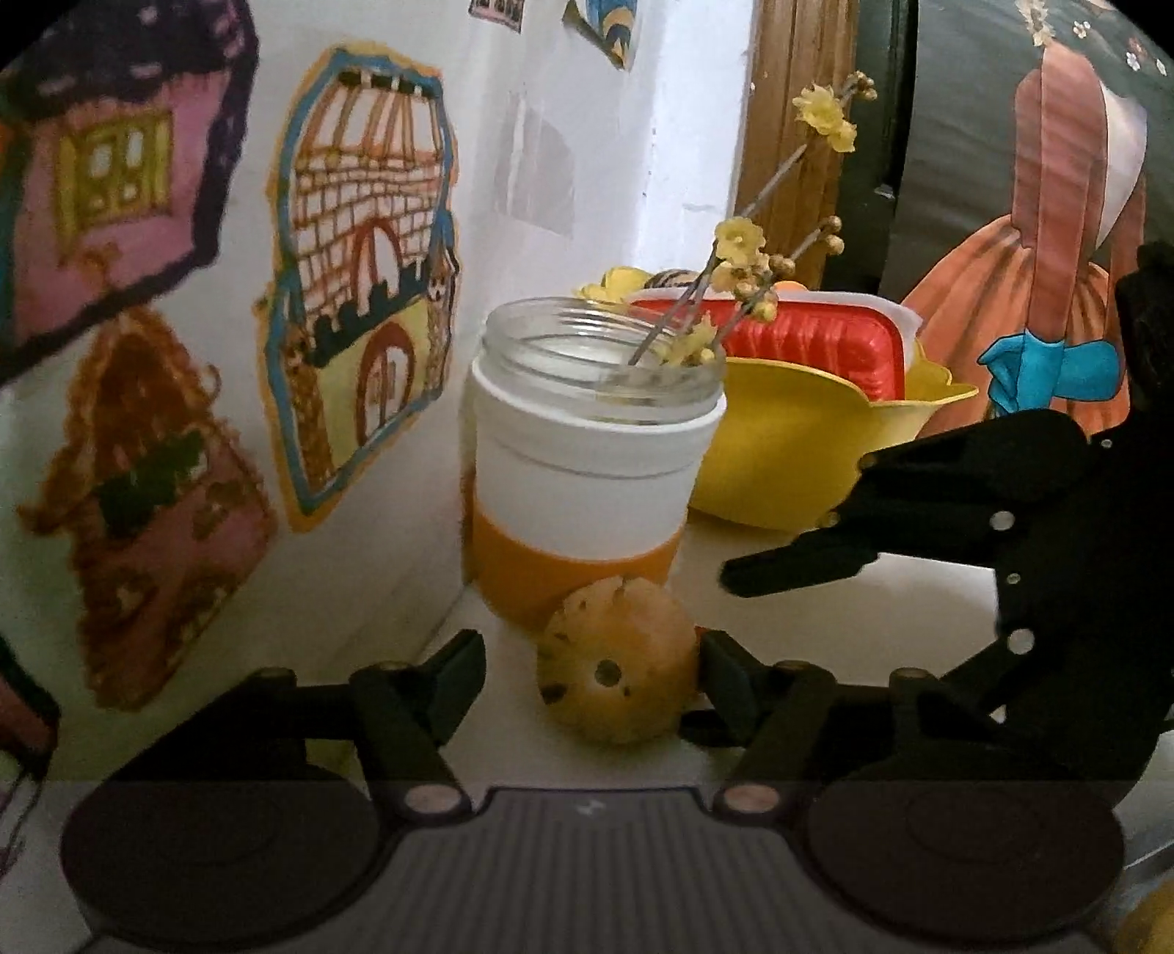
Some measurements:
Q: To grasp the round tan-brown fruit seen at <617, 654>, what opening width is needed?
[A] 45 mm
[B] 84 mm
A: [A]
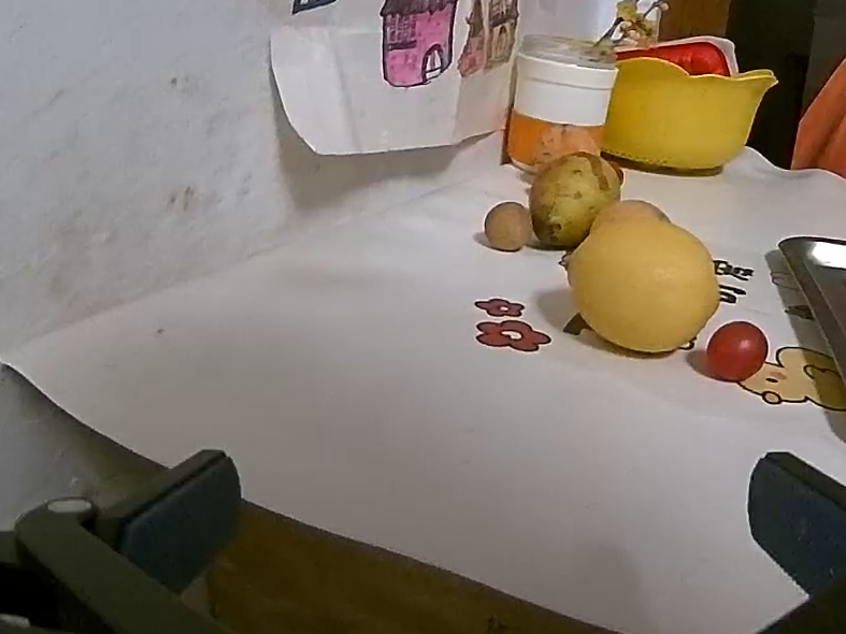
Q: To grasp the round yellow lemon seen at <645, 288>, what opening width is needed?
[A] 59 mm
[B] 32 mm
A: [A]
